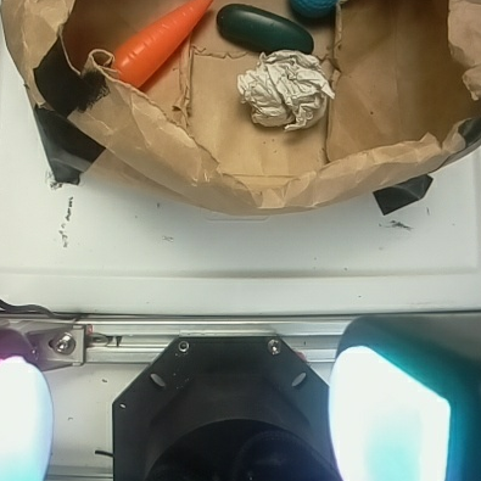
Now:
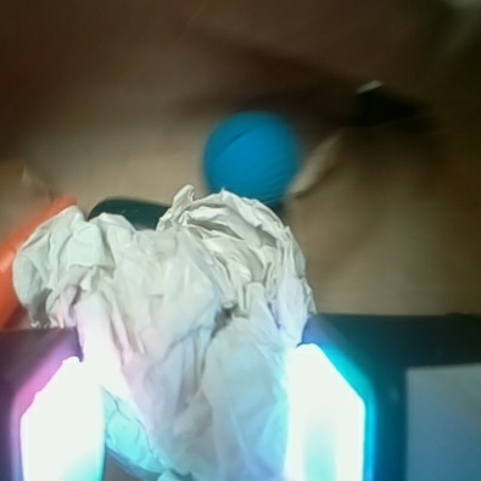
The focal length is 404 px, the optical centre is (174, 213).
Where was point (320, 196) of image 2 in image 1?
[354, 13]
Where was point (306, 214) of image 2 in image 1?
[345, 19]
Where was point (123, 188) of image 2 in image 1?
out of view
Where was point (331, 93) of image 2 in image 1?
out of view
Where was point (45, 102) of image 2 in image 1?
out of view
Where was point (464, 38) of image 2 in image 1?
out of view
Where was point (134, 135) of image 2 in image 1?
out of view
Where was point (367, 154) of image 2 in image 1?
out of view
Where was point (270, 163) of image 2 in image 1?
out of view
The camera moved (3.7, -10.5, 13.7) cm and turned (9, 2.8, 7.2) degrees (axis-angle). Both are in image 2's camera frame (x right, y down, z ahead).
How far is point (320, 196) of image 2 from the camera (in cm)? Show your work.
Same point in image 1: (354, 13)
Lens distortion: too large to triangulate
Depth: about 17.0 cm
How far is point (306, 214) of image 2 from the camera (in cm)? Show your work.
Same point in image 1: (345, 19)
Lens distortion: too large to triangulate
Depth: about 16.6 cm
